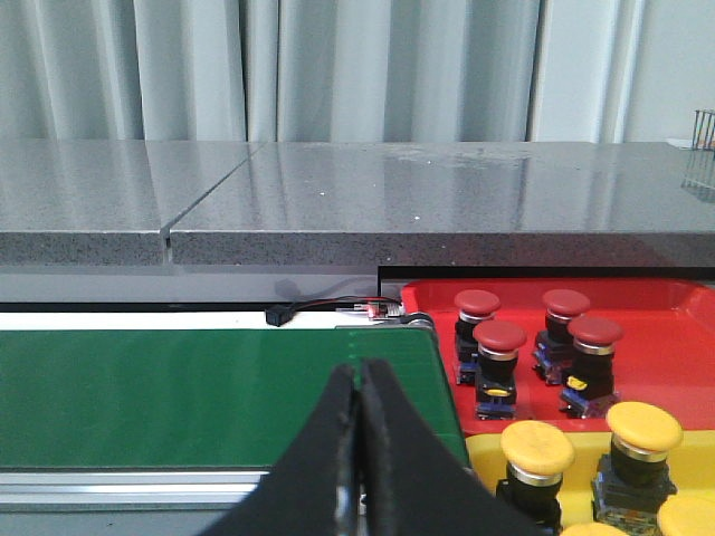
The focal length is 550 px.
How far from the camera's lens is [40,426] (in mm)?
317

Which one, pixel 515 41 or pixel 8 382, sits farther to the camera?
pixel 515 41

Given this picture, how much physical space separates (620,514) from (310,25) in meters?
1.025

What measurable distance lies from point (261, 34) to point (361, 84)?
0.720ft

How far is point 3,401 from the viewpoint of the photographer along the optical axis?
339 mm

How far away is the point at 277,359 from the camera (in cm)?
38.5

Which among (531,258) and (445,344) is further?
(531,258)

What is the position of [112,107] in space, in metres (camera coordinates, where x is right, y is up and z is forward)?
(-0.517, 0.309, 1.144)

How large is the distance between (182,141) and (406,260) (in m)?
0.737

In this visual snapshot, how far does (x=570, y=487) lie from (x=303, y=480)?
0.338 m

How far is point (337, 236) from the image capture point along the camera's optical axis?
1.876 feet

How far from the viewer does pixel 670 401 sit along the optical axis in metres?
0.452

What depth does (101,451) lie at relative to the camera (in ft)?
0.976

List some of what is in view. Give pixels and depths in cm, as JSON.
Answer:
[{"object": "green belt", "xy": [201, 396], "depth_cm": 34.4}, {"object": "yellow tray", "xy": [482, 456], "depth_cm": 35.5}, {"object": "red tray", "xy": [647, 308], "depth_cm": 60.0}]

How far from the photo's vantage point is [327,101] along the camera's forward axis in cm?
117.3

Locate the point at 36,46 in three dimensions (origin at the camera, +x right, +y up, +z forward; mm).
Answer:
(-678, 438, 1148)

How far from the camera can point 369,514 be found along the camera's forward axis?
3.48 inches

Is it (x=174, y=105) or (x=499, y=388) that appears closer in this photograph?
(x=499, y=388)
